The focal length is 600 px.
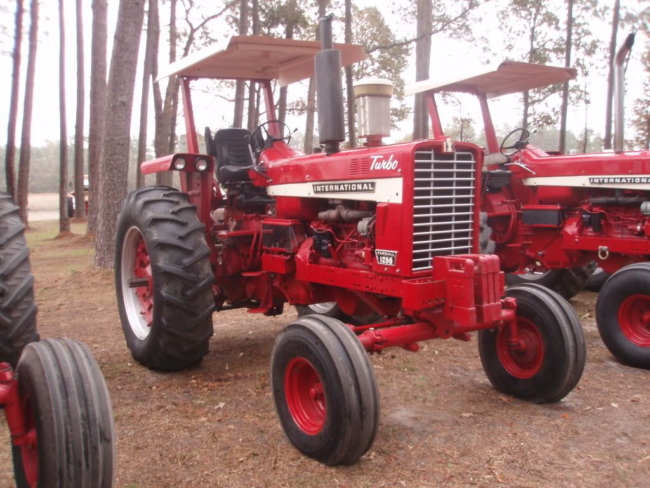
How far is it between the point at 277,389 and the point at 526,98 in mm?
15380

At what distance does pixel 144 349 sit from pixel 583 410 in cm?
310

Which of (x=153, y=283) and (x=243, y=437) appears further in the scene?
(x=153, y=283)

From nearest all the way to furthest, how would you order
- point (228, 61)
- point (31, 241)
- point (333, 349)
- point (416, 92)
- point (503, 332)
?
point (333, 349) → point (503, 332) → point (228, 61) → point (416, 92) → point (31, 241)

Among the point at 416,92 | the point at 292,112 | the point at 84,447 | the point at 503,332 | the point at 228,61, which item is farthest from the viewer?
the point at 292,112

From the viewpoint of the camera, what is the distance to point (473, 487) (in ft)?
9.18

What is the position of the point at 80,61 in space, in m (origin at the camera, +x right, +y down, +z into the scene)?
(-7.89, -5.90, 19.31)

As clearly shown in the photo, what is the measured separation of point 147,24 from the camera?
18.6m

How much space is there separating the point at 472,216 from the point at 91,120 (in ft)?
47.0

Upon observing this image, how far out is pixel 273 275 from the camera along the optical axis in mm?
4805

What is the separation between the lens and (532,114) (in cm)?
2095

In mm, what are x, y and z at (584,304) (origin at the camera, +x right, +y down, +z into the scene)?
(3062, 716, 7055)

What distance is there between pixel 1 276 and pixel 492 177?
15.7 ft

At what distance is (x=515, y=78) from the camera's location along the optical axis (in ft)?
21.1

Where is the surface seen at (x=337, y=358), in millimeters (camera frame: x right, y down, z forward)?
(62, 571, 2992)

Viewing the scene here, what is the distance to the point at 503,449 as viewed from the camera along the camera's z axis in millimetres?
3184

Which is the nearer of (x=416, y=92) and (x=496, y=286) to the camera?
(x=496, y=286)

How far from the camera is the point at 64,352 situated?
2279mm

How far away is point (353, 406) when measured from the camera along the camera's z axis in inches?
115

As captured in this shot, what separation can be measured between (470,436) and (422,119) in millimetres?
9773

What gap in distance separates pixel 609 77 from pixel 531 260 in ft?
42.6

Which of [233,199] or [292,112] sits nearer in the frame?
[233,199]

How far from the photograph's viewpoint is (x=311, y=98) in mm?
19203
